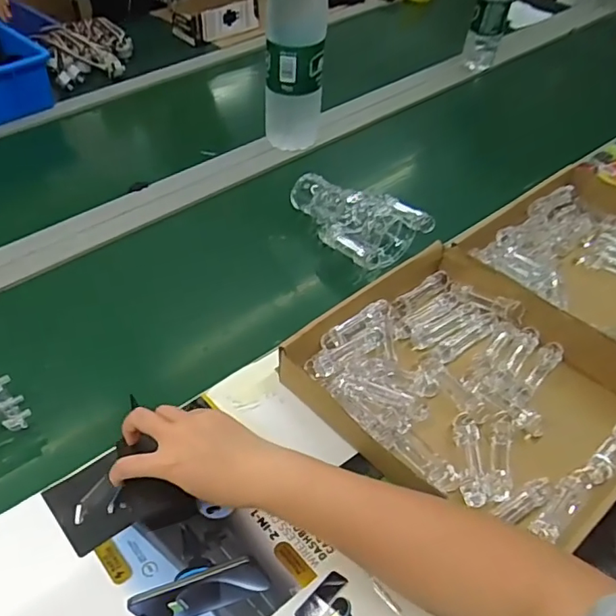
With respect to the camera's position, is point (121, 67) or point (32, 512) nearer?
point (32, 512)

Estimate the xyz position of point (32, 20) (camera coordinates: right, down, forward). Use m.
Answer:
(-0.680, -0.697, 1.337)

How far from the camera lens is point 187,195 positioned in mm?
867

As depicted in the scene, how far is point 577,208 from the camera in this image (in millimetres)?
812

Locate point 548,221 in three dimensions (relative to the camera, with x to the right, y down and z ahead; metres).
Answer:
(0.323, -0.112, 0.785)

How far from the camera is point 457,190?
144.2 centimetres

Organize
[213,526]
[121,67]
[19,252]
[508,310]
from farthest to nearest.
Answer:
[121,67]
[19,252]
[508,310]
[213,526]

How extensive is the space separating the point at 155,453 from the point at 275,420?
0.15m

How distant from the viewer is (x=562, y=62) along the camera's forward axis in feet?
4.88

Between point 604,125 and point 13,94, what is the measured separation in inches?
54.31

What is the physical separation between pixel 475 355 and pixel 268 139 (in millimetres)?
538

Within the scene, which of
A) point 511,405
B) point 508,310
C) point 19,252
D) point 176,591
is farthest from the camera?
point 19,252

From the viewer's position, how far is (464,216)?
1490 mm

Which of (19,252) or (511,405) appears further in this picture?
(19,252)

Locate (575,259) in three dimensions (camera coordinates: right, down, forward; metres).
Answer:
(0.347, -0.059, 0.751)

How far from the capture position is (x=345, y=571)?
1.440 feet

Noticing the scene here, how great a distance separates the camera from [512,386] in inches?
22.79

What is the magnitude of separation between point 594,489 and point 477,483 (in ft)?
0.34

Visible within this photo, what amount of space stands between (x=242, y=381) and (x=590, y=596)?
1.171 ft

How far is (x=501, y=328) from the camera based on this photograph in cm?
63.7

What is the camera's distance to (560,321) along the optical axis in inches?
24.13

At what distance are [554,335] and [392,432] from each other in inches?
9.48

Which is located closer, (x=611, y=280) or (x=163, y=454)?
(x=163, y=454)
